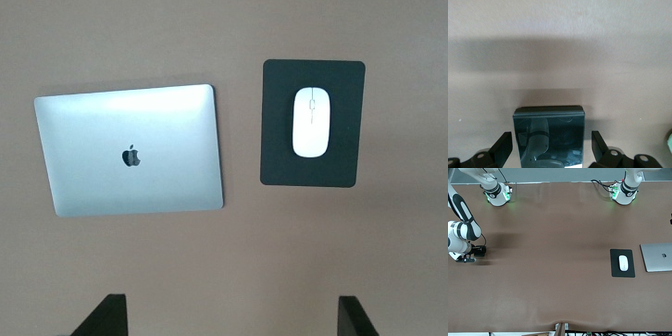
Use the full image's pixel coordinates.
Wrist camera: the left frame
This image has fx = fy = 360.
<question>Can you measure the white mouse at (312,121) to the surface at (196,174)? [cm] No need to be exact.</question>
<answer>I'd say 21 centimeters.</answer>
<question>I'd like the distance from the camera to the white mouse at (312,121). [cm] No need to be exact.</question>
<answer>About 57 centimeters.</answer>
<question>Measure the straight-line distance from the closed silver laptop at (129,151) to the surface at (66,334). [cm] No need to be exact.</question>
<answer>My estimate is 40 centimeters.</answer>
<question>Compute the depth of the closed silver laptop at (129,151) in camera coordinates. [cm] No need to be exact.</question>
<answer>Roughly 63 centimeters.</answer>
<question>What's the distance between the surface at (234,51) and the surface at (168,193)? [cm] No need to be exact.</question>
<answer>Roughly 27 centimeters.</answer>
